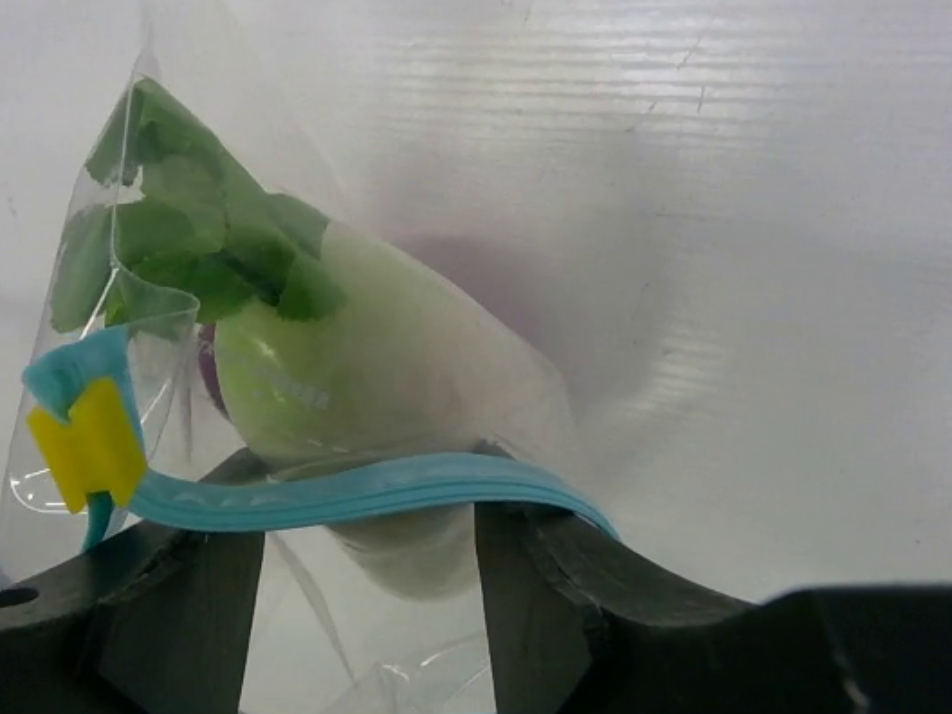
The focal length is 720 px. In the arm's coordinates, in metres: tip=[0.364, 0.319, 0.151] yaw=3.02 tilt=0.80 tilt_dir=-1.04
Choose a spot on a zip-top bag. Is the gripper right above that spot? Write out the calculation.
Zip-top bag: pixel (289, 366)
Spot straight below the gripper: (564, 347)
Gap right in the image: about -0.002 m
Gap up in the image: about 0.025 m (measured in the arm's xy plane; from this camera angle, the point appears below the landing spot)
Image right, in the arm's axes = (cos(yaw), sin(yaw)) = (cos(3.02), sin(3.02)) = (-0.993, 0.121)
Image up, in the arm's axes = (-sin(yaw), cos(yaw)) = (-0.121, -0.993)
Move = gap right * image right + gap up * image up = -0.002 * (-0.993, 0.121) + 0.025 * (-0.121, -0.993) = (-0.001, -0.025) m
Target = tip + move = (0.364, 0.319) + (-0.001, -0.025) = (0.363, 0.294) m
Length of the move = sqrt((-0.001)^2 + (-0.025)^2) = 0.025 m
Lined up (within 0.02 m)? 0.025 >= 0.02, so no
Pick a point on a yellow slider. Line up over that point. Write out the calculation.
Yellow slider: pixel (87, 444)
Spot straight below the gripper: (564, 347)
Gap right in the image: about 0.003 m
Gap up in the image: about 0.027 m (measured in the arm's xy plane; from this camera angle, the point appears below the landing spot)
Image right, in the arm's axes = (cos(yaw), sin(yaw)) = (cos(3.02), sin(3.02)) = (-0.993, 0.121)
Image up, in the arm's axes = (-sin(yaw), cos(yaw)) = (-0.121, -0.993)
Move = gap right * image right + gap up * image up = 0.003 * (-0.993, 0.121) + 0.027 * (-0.121, -0.993) = (-0.006, -0.026) m
Target = tip + move = (0.364, 0.319) + (-0.006, -0.026) = (0.358, 0.293) m
Length of the move = sqrt((-0.006)^2 + (-0.026)^2) = 0.027 m
Already lined up (within 0.02 m)? 0.027 >= 0.02, so no
